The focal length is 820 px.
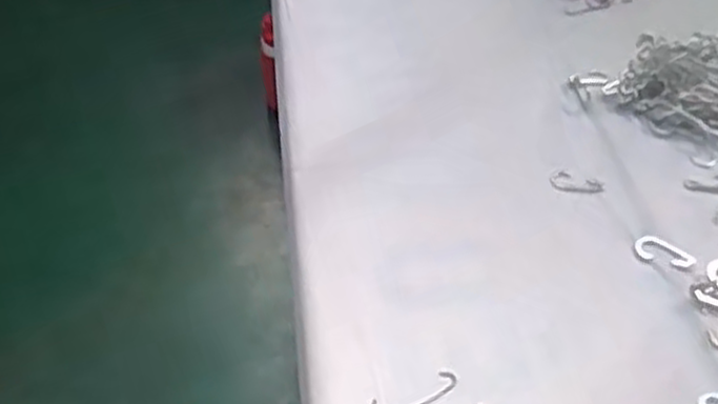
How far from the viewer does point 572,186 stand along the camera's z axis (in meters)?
0.588

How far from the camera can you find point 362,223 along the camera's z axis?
55.9 centimetres

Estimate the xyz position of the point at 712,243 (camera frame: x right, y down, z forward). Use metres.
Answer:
(0.234, 0.028, 0.548)

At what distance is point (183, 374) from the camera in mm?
1404

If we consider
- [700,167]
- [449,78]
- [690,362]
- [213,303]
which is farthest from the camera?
[213,303]

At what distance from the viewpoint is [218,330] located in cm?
147.0

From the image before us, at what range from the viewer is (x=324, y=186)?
58.2 centimetres

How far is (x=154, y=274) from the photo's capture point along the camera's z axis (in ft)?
5.305

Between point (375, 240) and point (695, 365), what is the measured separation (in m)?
0.209

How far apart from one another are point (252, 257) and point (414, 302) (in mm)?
1087

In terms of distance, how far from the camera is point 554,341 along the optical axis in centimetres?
49.2

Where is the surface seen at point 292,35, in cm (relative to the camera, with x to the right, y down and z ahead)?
(-5.8, -14.6, 71.5)

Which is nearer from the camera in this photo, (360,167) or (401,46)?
(360,167)

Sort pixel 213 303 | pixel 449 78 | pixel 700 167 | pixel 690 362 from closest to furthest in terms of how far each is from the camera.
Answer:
pixel 690 362
pixel 700 167
pixel 449 78
pixel 213 303

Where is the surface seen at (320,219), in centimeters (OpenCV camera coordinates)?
(-2.7, 1.2, 55.9)

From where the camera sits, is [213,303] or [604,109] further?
[213,303]

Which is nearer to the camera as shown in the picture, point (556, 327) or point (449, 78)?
point (556, 327)

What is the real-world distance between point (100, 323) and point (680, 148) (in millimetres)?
1196

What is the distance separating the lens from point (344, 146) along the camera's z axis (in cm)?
61.7

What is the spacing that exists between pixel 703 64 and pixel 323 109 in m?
0.298

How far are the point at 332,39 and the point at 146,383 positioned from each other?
88.0 cm

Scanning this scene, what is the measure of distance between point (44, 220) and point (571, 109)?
1.647m

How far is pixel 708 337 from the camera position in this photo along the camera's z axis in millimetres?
489
